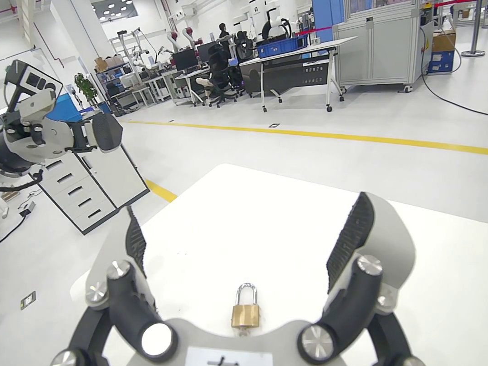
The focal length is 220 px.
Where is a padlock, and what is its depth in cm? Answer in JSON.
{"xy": [245, 314], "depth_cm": 35.3}
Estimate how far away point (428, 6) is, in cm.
229.2
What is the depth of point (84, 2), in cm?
479.3
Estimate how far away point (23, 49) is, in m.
5.369
